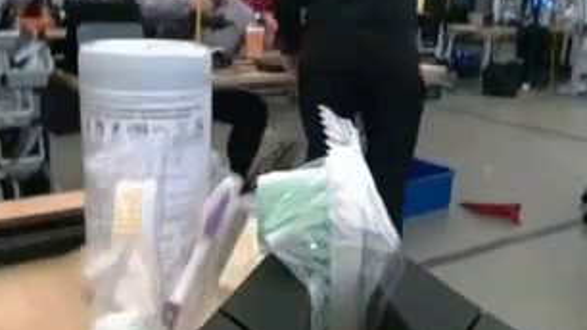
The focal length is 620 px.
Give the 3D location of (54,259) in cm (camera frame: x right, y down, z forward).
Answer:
(-23.1, 9.1, 58.7)

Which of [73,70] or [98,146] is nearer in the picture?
[98,146]

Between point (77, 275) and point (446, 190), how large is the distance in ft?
9.459

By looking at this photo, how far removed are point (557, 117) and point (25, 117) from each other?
4.589 m

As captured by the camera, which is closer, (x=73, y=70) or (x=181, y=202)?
(x=181, y=202)

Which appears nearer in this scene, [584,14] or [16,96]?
[16,96]

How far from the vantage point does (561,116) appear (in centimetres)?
538.8

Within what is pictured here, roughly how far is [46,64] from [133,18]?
0.381 metres

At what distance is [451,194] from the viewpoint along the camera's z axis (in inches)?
138.13

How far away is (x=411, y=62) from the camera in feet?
5.756

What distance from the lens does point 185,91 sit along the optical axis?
46.9 cm

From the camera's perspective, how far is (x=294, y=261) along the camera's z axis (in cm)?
9.0

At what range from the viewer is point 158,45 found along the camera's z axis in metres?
0.511

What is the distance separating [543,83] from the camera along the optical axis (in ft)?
19.633

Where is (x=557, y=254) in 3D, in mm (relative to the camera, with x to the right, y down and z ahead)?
(1181, 400, 2828)

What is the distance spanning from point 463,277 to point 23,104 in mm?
1807

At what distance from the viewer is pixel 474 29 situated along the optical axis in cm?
580.7

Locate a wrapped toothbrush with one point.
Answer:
[327,236]
